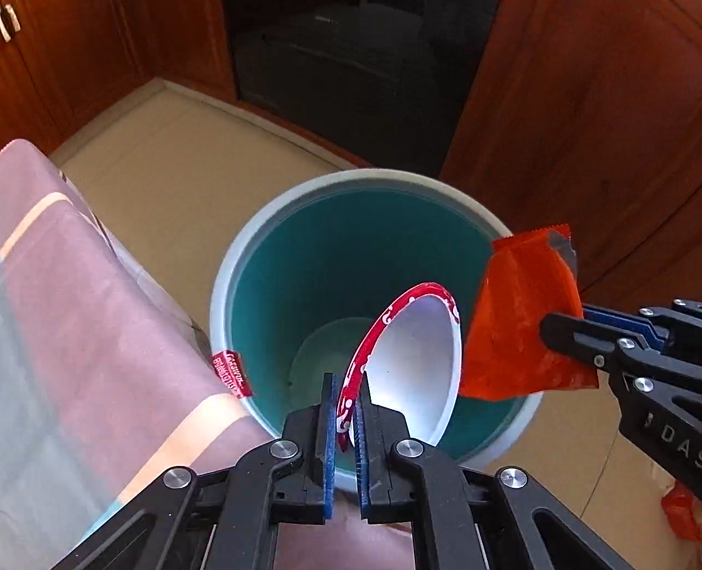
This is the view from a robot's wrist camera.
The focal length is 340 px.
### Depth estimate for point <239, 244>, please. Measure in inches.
8.6 in

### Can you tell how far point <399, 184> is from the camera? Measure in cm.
25.8 cm

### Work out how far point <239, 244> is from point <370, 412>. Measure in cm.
16.2 cm

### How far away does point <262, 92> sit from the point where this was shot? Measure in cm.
73.9 cm

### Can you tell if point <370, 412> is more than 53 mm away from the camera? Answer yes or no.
Yes

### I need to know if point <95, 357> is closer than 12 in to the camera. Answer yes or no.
Yes

